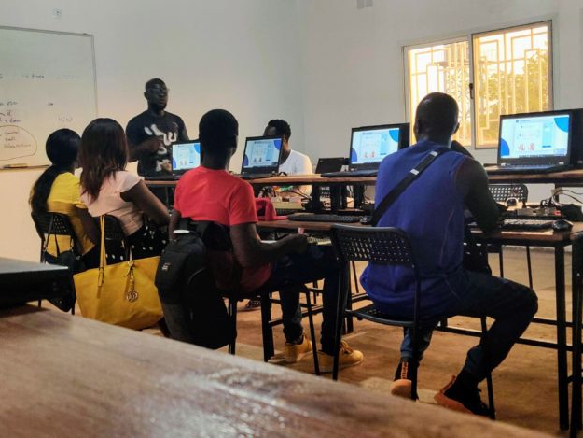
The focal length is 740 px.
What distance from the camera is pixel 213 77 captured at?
7.19 metres

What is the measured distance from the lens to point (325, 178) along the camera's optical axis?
3.69m

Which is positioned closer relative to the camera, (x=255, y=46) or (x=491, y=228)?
(x=491, y=228)

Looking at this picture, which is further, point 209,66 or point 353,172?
point 209,66

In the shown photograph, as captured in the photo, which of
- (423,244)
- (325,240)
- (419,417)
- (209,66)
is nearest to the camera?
(419,417)

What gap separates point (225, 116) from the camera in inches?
112

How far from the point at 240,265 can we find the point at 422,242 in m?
0.77

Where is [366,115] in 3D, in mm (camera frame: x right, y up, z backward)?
(767, 1063, -7598)

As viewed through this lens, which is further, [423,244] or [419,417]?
[423,244]

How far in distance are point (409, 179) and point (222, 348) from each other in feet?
5.23

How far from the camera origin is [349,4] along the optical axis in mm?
7654

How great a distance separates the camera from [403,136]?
13.0 feet

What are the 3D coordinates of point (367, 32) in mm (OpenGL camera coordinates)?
(778, 1896, -7519)

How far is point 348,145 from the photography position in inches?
304

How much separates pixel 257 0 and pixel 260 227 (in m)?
4.72

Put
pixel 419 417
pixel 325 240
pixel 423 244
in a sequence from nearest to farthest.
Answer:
1. pixel 419 417
2. pixel 423 244
3. pixel 325 240

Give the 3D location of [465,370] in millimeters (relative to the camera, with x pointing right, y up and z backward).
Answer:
(594, -517, -2527)

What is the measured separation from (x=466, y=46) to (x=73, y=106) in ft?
11.6

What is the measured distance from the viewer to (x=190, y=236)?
269 cm

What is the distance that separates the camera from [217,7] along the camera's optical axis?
23.7 ft

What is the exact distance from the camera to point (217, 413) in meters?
0.47

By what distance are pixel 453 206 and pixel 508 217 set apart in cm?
71

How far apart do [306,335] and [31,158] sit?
10.1ft
